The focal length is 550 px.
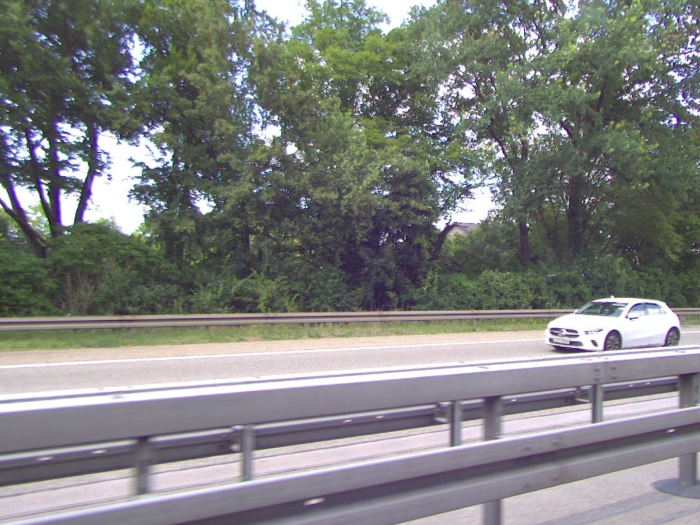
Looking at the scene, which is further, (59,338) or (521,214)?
(521,214)

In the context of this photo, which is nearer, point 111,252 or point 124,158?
point 111,252

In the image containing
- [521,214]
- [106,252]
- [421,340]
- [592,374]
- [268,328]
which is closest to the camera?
[592,374]

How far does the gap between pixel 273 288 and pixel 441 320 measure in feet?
21.0

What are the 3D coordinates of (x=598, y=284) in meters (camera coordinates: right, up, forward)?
(12.59, -1.04, 27.20)

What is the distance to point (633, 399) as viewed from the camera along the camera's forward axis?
831 centimetres

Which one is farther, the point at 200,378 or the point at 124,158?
the point at 124,158

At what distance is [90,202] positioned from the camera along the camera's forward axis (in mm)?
29590

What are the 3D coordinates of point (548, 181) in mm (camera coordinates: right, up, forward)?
(8662, 3393, 23692)

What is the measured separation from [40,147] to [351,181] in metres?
13.4

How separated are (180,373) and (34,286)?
961 cm

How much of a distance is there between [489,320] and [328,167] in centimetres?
837

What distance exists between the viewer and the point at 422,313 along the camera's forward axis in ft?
63.8

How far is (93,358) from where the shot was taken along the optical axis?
1186cm

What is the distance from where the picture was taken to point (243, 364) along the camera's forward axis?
11307mm

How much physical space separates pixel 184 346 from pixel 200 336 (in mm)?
1761

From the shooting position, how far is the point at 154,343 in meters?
14.6

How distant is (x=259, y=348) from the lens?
13654mm

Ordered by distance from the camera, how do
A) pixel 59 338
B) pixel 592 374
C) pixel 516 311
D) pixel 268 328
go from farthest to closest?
pixel 516 311, pixel 268 328, pixel 59 338, pixel 592 374

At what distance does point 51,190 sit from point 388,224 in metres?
15.4

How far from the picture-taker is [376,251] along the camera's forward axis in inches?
853

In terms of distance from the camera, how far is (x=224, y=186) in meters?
19.7

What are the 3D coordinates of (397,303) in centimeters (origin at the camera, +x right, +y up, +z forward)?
(201, -163, 2290)
